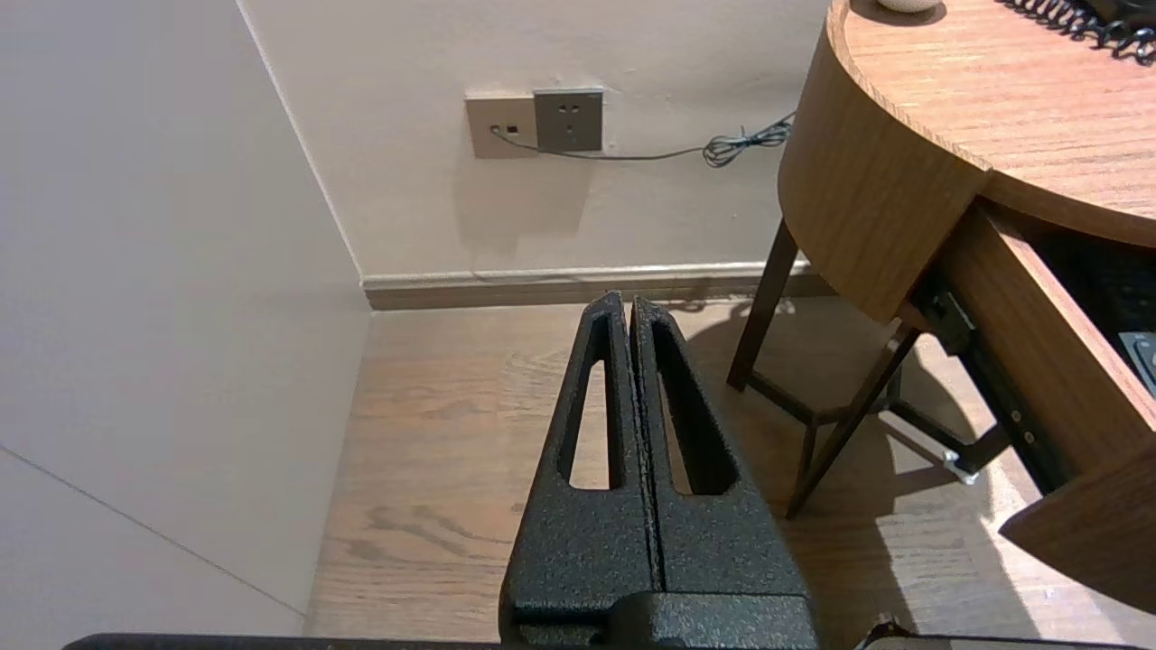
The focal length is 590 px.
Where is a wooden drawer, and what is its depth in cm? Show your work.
Pixel: (1081, 389)
Opposite edges: (1002, 365), (1081, 310)
Apparent size = √((1081 - 1002)² + (365 - 310)²) = 96 px
Real size ≈ 5.6 cm
Distance from the camera = focal length · real size / apparent size = 590 · 5.6 / 96 = 34.4 cm
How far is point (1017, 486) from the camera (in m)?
0.829
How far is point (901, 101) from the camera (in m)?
0.402
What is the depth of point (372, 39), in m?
0.664
